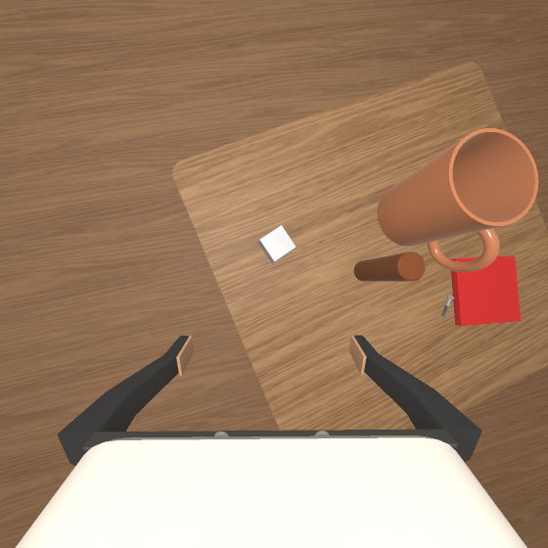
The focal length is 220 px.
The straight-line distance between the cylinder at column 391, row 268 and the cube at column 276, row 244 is 10.8 centimeters.
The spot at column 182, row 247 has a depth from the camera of 24.1 centimeters.
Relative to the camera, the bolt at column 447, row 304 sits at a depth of 26.2 centimeters.
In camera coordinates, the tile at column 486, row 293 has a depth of 26.4 centimeters.
